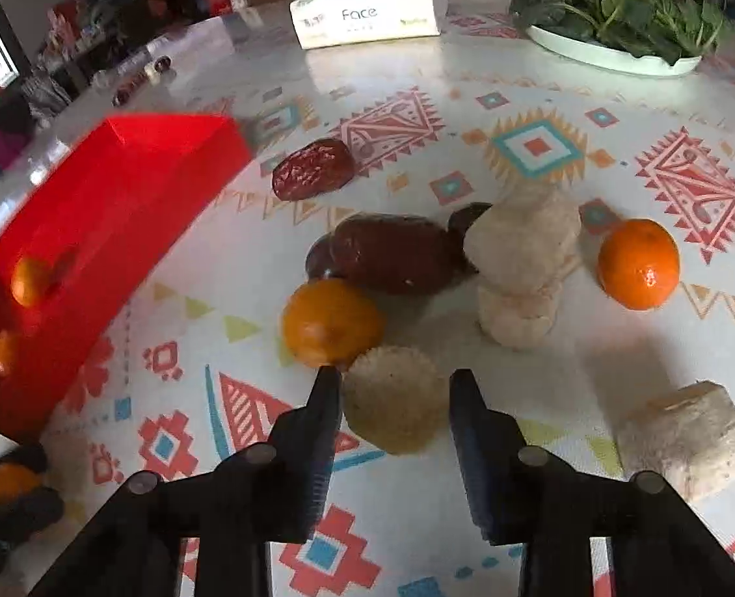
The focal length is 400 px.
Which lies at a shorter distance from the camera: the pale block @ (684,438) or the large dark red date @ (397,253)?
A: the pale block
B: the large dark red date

A: the pale block

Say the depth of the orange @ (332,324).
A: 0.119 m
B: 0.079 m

A: 0.119 m

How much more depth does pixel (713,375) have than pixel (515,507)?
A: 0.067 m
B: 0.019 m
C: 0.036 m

C: 0.036 m

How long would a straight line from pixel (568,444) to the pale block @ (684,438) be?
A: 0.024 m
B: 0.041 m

B: 0.041 m

